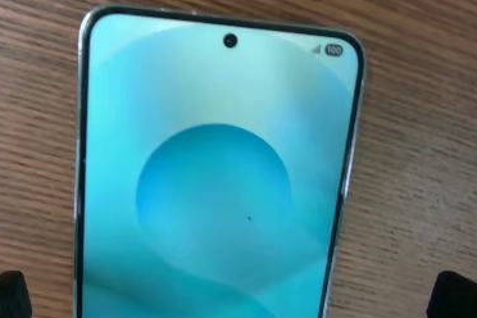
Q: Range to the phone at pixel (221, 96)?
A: 107 mm
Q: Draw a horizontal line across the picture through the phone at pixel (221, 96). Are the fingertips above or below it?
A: below
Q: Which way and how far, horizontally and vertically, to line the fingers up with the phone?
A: 2 mm left, 37 mm up
